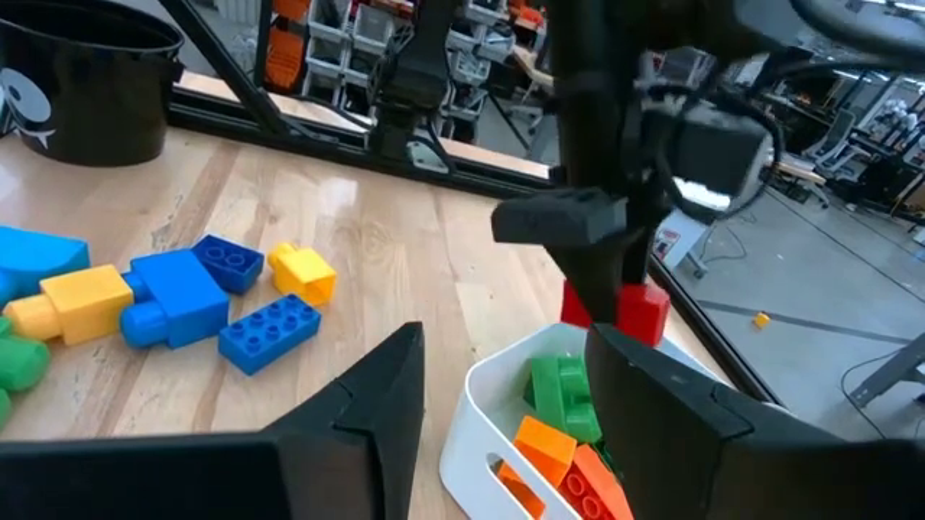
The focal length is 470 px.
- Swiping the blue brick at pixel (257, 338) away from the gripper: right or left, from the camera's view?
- left
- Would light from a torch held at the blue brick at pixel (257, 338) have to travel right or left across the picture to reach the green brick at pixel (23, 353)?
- left
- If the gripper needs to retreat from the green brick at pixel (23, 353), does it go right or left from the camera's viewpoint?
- right
